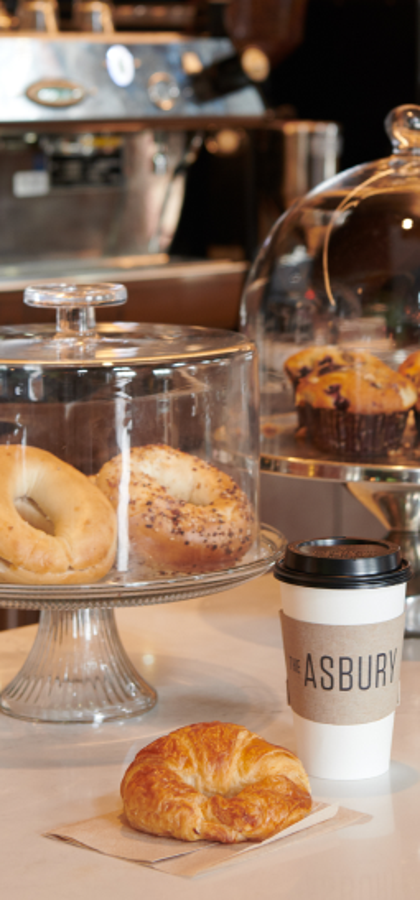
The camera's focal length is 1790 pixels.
<question>What's the depth of the black plastic lid @ (343, 563) in this frame?
A. 1.17 m
B. 1.98 m</question>
<answer>A. 1.17 m</answer>
<question>Measure the muffin @ (326, 362) to the black plastic lid @ (343, 563), straight line.
A. 0.87 m
B. 0.18 m
C. 0.30 m
D. 0.51 m</question>
<answer>D. 0.51 m</answer>
<question>Which sits in front relative to the camera, the white takeout cup @ (343, 652) or the muffin @ (326, 362)?
A. the muffin
B. the white takeout cup</question>
<answer>B. the white takeout cup</answer>
<question>Estimate the true distance between the white takeout cup @ (343, 652) and pixel (144, 543).
A. 0.20 m
B. 0.10 m
C. 0.40 m
D. 0.81 m</question>
<answer>A. 0.20 m</answer>
<question>How far back from the lens is pixel (160, 714)?
A. 2.22 m
B. 1.35 m</question>
<answer>B. 1.35 m</answer>
<question>quick check: pixel (315, 321) or pixel (5, 387) closer to cam?
A. pixel (5, 387)
B. pixel (315, 321)</question>
<answer>A. pixel (5, 387)</answer>
<question>What's the depth to pixel (144, 543)?
A. 1.31 m
B. 6.15 m
C. 0.60 m
D. 2.84 m</question>
<answer>A. 1.31 m</answer>
